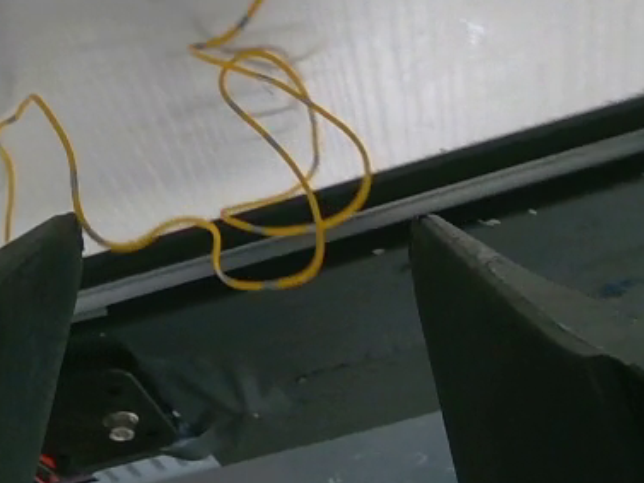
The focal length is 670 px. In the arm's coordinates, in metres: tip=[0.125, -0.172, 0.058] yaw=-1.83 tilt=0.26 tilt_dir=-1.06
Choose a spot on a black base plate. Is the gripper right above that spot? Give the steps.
Black base plate: at (624, 227)
Going straight down, the gripper lands at: (216, 112)
Offset right in the image ~ 0.146 m
Offset up in the image ~ -0.070 m
Image right, in the arm's axes = (cos(yaw), sin(yaw)) = (cos(-1.83), sin(-1.83)) = (-0.256, -0.967)
Image up, in the arm's axes = (-sin(yaw), cos(yaw)) = (0.967, -0.256)
Move = offset right * image right + offset up * image up = 0.146 * (-0.256, -0.967) + (-0.070) * (0.967, -0.256) = (-0.105, -0.123) m
New position = tip + move = (0.125, -0.172) + (-0.105, -0.123) = (0.020, -0.295) m
Length of the move = sqrt((-0.105)**2 + (-0.123)**2) = 0.162 m
Lined up (within 0.02 m)? 0.162 >= 0.02, so no
